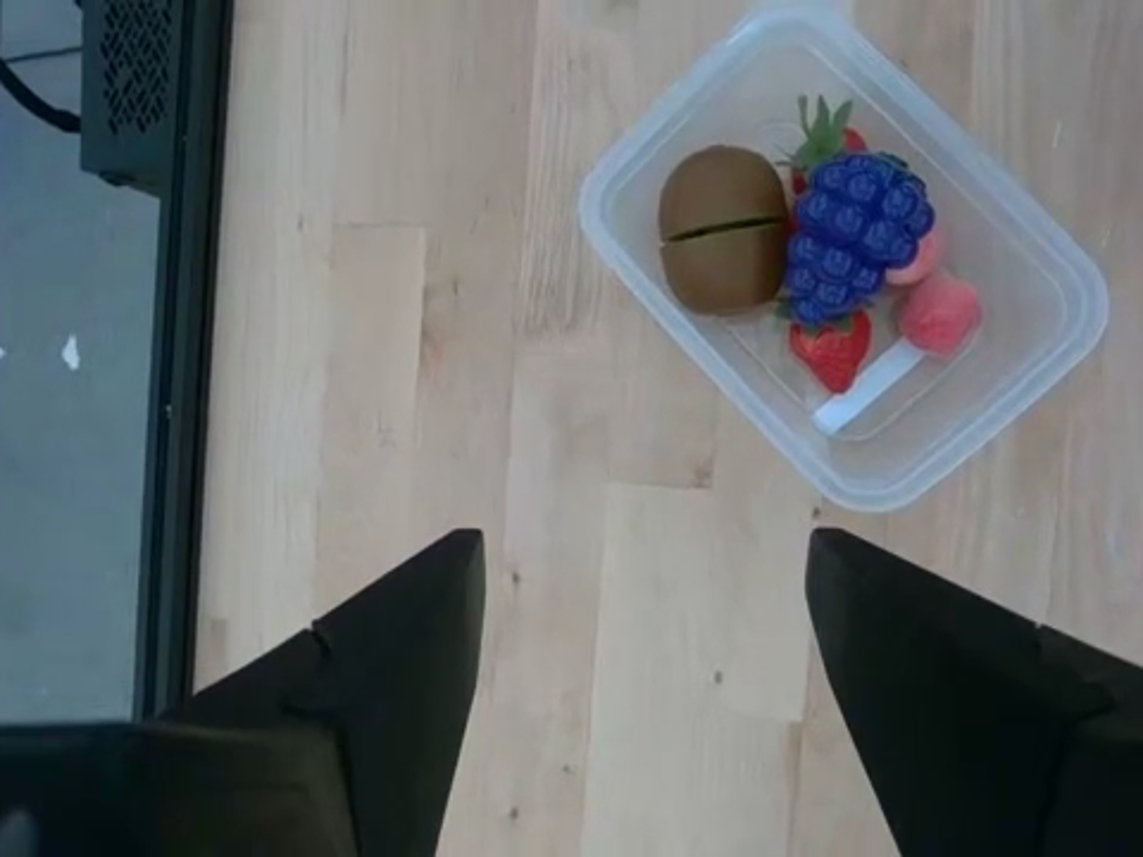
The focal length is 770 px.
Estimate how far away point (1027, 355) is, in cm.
28.3
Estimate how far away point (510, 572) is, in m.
0.358
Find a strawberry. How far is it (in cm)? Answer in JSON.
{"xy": [832, 346], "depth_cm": 30.1}
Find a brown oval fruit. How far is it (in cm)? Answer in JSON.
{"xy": [722, 265], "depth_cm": 29.6}
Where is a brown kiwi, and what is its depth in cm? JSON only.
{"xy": [722, 217], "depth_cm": 29.0}
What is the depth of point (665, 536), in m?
0.344
